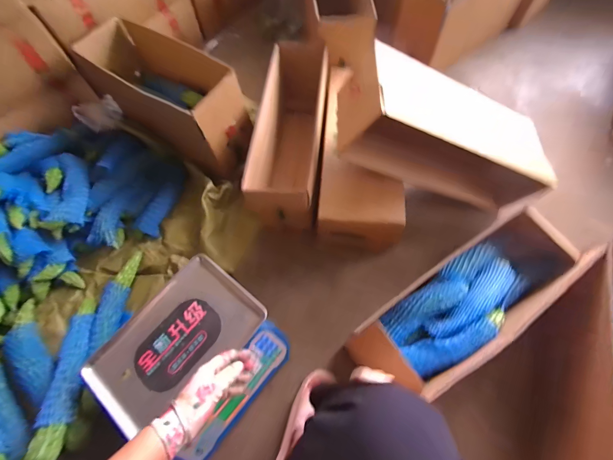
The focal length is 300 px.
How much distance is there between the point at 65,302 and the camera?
0.775 metres

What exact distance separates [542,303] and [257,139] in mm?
710

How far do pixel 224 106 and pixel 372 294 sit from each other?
0.650 meters

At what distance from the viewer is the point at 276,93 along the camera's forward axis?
89.5 centimetres

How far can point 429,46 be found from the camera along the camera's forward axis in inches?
38.83

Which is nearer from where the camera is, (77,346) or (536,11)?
(77,346)

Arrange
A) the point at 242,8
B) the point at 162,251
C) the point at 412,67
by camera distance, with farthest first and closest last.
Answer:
the point at 242,8, the point at 162,251, the point at 412,67

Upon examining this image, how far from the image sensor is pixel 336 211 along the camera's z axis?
817mm

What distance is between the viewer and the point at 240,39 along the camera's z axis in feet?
3.970

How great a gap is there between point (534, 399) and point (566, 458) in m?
0.108

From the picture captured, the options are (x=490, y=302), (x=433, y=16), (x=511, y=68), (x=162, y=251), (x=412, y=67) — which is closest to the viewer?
(x=490, y=302)

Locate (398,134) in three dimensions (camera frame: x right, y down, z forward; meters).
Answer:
(0.260, -0.267, 0.828)

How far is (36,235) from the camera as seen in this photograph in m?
0.748

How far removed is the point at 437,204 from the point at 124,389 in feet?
2.832

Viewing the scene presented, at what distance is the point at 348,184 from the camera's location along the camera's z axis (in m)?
0.823

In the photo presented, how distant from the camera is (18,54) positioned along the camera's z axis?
76.2cm

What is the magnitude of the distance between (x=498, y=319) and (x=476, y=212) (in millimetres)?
314

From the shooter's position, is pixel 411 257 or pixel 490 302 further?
pixel 411 257

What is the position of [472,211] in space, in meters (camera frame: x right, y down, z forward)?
(0.452, -0.051, 0.802)

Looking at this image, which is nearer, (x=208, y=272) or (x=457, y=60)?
(x=208, y=272)

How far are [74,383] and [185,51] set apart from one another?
3.778 ft

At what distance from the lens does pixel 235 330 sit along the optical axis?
0.638 m

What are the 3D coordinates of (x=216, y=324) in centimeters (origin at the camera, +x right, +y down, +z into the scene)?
(-19.7, 20.8, 64.8)
